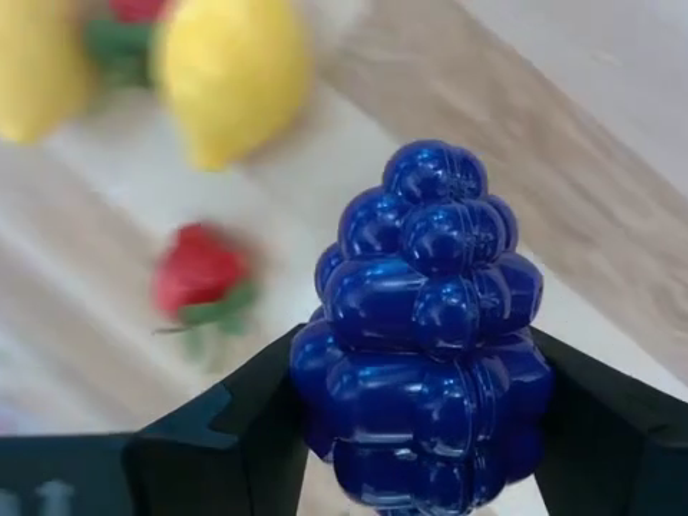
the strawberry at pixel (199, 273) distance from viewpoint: 156 millimetres
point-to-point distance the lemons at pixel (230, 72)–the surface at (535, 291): 100 millimetres
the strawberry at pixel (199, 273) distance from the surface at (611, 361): 148 millimetres
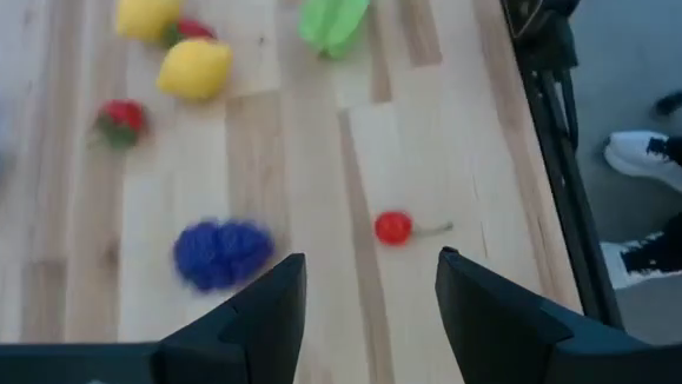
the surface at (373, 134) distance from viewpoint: 292 millimetres
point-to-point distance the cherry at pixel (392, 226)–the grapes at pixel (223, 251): 110 millimetres
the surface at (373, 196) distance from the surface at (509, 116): 117 millimetres
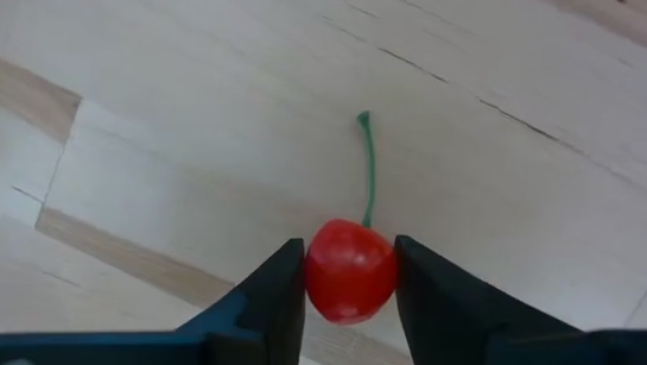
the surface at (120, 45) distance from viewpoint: 109 millimetres
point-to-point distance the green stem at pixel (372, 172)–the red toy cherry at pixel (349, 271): 30 millimetres
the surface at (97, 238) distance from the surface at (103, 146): 28 millimetres
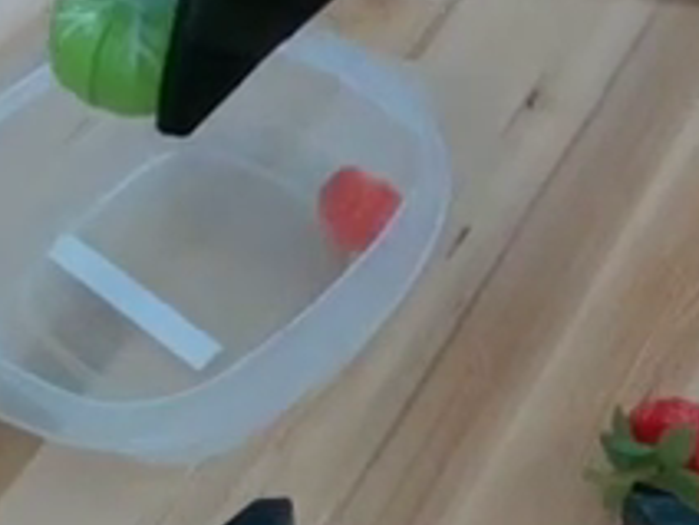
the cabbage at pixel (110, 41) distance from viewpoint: 336 millimetres
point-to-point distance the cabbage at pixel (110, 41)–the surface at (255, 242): 90 millimetres
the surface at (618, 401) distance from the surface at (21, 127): 235 millimetres
